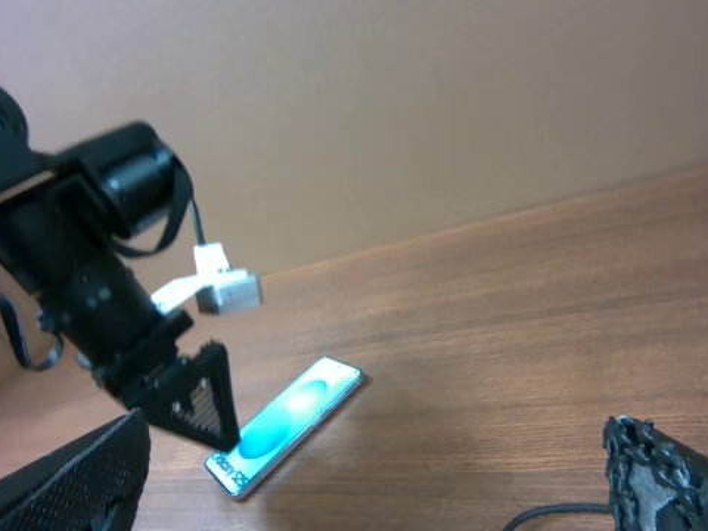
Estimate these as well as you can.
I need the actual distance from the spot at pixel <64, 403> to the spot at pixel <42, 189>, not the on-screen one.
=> 49.0 cm.
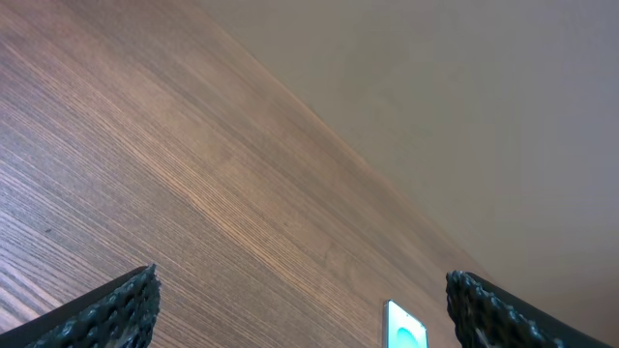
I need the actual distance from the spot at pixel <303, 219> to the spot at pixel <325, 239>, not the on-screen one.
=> 3.8 cm.
